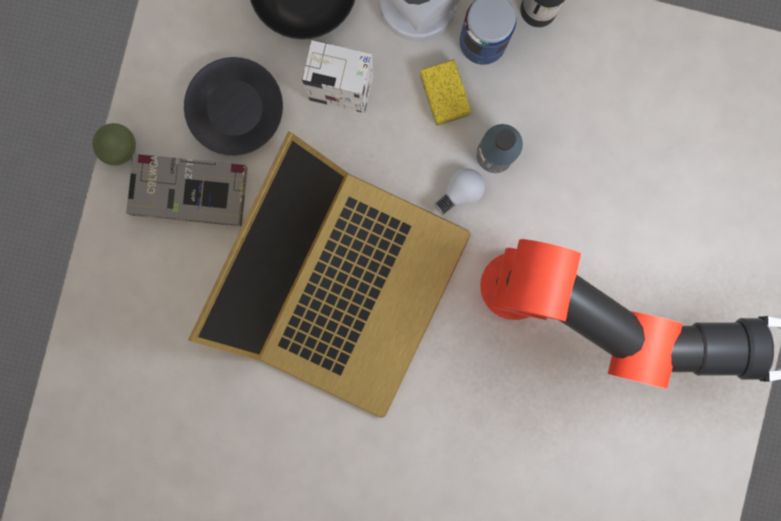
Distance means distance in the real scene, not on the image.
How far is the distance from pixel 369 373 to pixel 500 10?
59.2 cm

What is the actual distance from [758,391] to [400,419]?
573mm

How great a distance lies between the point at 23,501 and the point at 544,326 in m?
0.87

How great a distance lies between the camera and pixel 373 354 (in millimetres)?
1706

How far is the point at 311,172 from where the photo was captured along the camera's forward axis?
162.0 centimetres

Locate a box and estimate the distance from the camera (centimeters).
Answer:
(187, 190), 169.2 centimeters

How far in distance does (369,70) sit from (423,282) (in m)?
0.34

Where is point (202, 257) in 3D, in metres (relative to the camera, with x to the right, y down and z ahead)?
(-0.300, -0.005, 1.724)

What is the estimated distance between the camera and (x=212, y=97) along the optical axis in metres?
1.73

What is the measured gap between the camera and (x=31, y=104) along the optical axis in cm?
236.5

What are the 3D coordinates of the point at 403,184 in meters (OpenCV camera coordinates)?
(0.022, -0.122, 1.730)

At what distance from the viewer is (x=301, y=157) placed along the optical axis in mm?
1580

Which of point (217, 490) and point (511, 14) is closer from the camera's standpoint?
point (511, 14)

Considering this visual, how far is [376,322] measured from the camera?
1708mm

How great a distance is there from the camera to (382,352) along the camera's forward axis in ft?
5.60

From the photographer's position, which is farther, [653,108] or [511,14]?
[653,108]

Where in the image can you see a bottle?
(499, 148)

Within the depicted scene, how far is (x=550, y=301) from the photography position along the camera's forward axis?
134.3 centimetres
